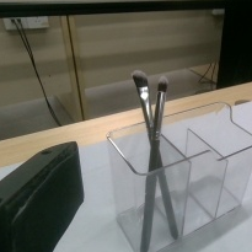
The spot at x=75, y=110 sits 1.61 m from the camera.
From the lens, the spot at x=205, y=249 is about 0.23 m away.
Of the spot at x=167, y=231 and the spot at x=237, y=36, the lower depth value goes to the spot at x=167, y=231.
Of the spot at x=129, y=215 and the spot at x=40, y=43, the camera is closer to the spot at x=129, y=215.
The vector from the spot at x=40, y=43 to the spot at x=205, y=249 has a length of 1.29 m.
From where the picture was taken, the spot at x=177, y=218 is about 0.22 m away.
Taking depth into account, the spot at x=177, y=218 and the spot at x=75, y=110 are 1.43 m apart.
